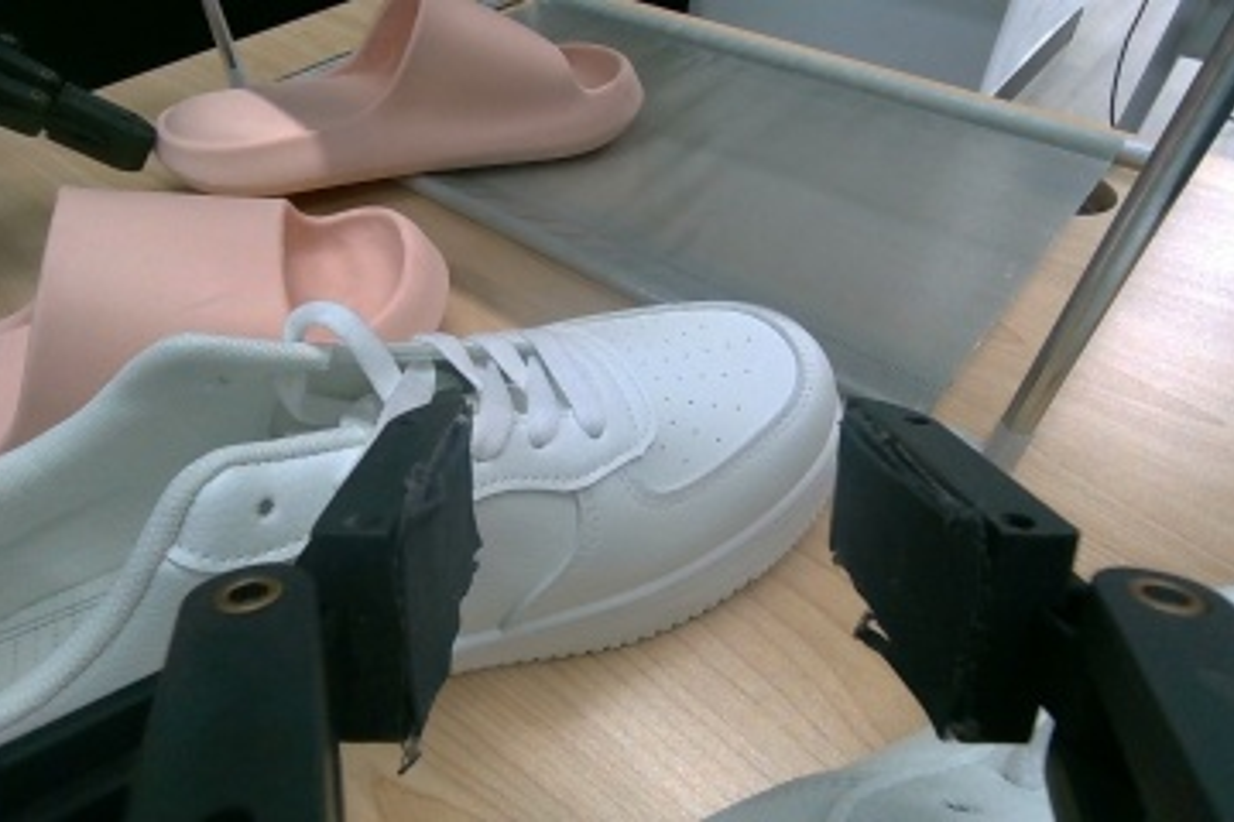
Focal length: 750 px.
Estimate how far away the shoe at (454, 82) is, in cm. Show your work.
Actual span ≈ 24.3 cm
Opposite edges: (158, 121), (623, 60)
Apparent span = √((623 - 158)² + (121 - 60)²) = 469 px
Distance = focal length · actual span / apparent span = 750 · 24.3 / 469 = 38.9 cm
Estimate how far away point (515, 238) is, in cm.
36.5
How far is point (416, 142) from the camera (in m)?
0.38
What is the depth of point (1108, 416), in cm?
27.7
